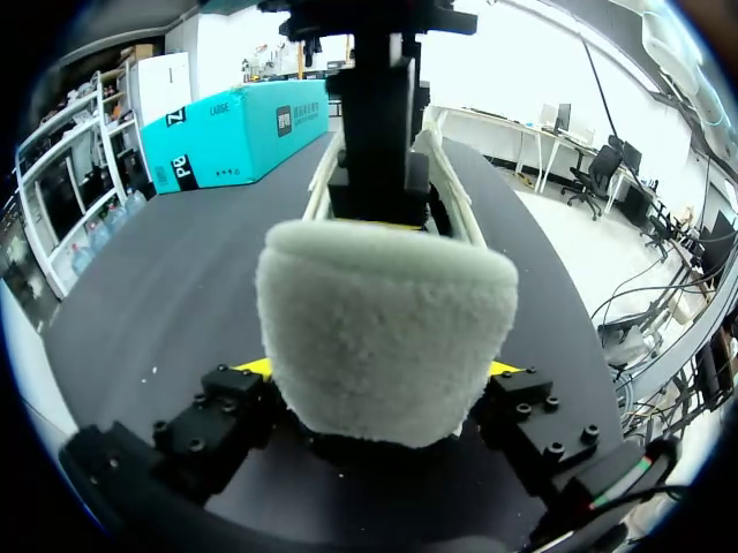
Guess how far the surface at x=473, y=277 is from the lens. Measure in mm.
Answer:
Along the camera's viewing axis, the surface at x=473, y=277 is 50 millimetres out.
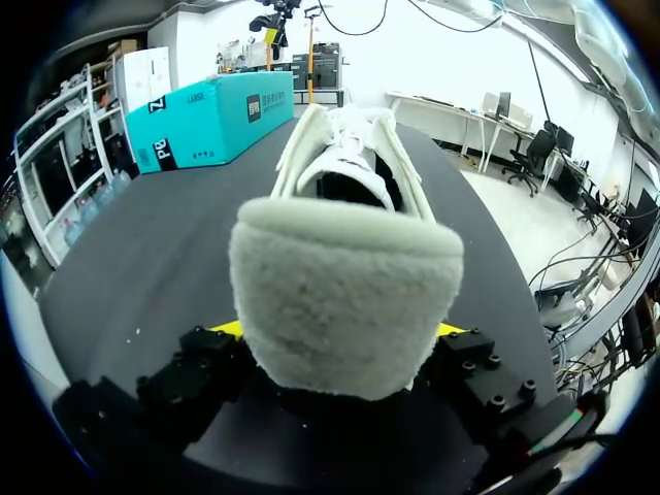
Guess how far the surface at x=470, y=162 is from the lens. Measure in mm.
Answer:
Along the camera's viewing axis, the surface at x=470, y=162 is 2479 millimetres out.
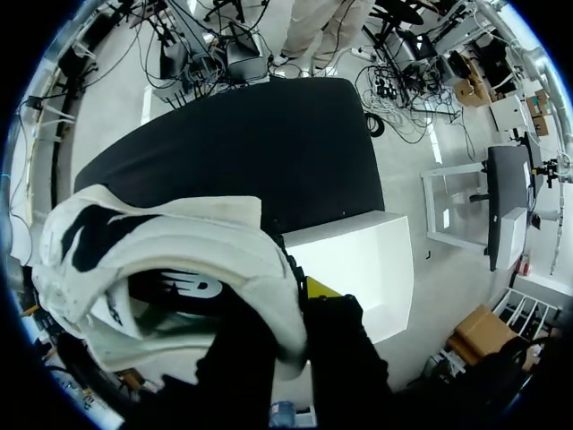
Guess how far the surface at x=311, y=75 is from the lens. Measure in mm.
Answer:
Along the camera's viewing axis, the surface at x=311, y=75 is 1138 millimetres out.
